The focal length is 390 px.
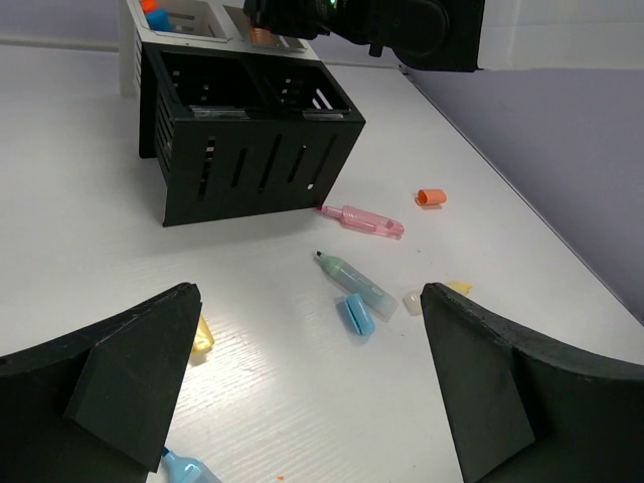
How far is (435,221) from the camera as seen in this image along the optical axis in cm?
55.3

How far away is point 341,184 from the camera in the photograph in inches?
20.74

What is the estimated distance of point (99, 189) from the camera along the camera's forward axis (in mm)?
382

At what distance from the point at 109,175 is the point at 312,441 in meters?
0.320

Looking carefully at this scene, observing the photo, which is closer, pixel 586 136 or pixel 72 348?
pixel 72 348

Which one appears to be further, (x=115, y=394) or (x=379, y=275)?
(x=379, y=275)

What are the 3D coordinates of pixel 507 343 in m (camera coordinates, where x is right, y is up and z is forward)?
(0.040, -0.021, 0.086)

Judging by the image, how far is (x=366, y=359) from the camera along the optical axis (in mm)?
377

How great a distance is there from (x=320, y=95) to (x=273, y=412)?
0.326 m

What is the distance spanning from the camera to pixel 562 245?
64.6 centimetres

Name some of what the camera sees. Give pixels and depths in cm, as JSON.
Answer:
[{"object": "blue cap", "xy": [354, 315], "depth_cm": 38.8}, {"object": "teal highlighter", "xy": [354, 285], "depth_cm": 41.6}, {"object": "orange cap", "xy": [432, 197], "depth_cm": 55.7}, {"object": "pink highlighter", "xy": [362, 220], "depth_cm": 48.6}]

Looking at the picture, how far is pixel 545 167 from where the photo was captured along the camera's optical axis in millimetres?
708

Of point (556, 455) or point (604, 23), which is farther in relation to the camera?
point (604, 23)

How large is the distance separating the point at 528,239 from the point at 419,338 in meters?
0.318

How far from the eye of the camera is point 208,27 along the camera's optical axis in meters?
0.428

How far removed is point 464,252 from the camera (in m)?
0.535

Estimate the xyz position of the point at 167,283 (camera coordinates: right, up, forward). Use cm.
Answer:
(-14.0, -3.2, 34.9)

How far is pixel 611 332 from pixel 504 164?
0.362m
